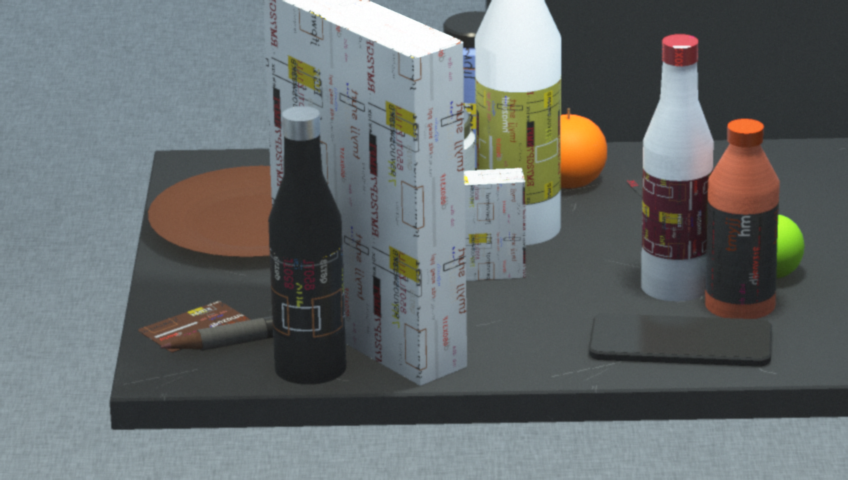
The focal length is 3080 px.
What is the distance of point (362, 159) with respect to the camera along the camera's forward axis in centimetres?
251.3

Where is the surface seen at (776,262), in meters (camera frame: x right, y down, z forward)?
(0.302, 0.019, 2.643)

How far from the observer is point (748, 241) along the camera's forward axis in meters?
2.609

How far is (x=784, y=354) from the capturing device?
2584 mm

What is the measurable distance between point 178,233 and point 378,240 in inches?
12.56

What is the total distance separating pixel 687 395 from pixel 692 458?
149.9 cm

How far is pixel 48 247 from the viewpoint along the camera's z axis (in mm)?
4625

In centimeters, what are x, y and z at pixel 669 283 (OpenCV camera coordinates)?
(21.3, 3.8, 266.9)

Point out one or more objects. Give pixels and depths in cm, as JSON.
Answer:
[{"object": "phone", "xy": [681, 339], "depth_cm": 259.4}]

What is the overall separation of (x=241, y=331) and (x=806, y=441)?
62.99 inches

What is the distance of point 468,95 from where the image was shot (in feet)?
9.481

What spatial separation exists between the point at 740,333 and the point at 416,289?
29.1 centimetres

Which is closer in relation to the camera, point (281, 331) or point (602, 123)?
point (281, 331)

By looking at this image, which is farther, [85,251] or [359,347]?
[85,251]

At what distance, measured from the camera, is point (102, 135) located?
499.9 cm

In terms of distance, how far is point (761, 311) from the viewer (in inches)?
104.04

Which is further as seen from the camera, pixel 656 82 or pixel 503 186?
pixel 656 82

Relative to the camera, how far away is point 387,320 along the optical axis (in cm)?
255.3
